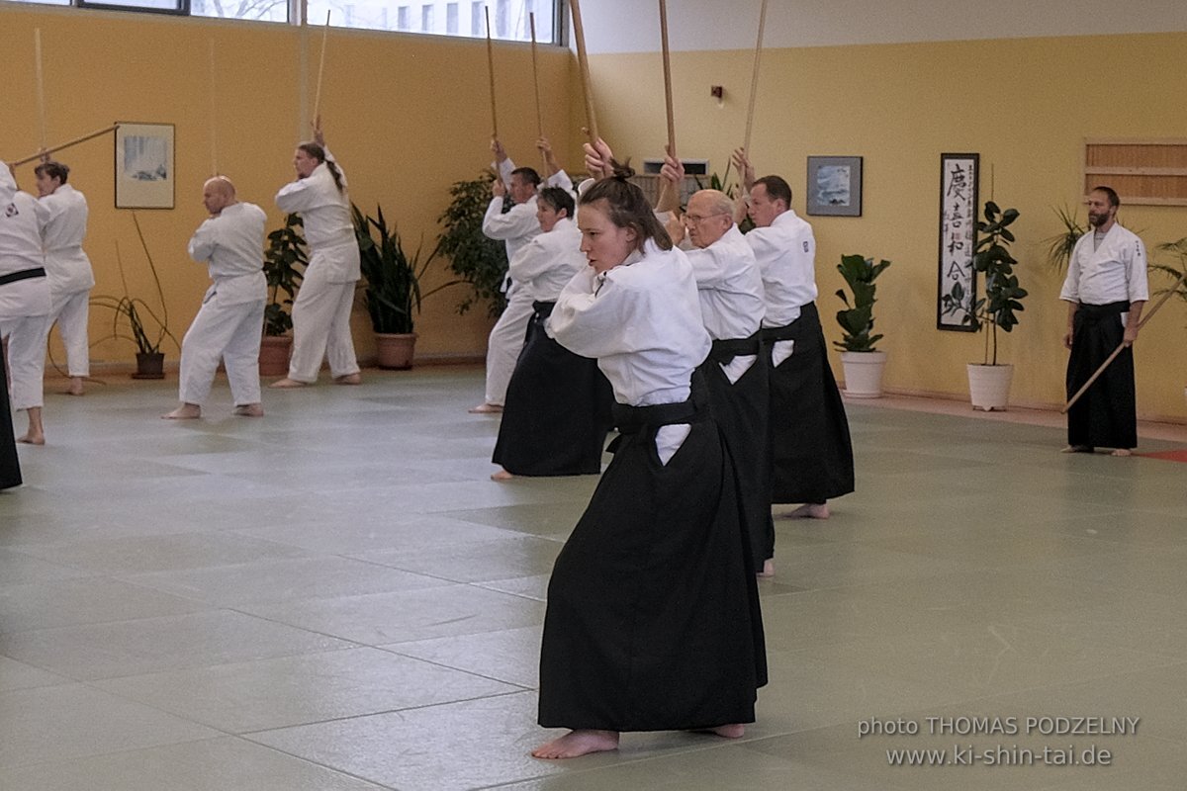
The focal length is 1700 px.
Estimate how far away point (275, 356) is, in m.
13.359
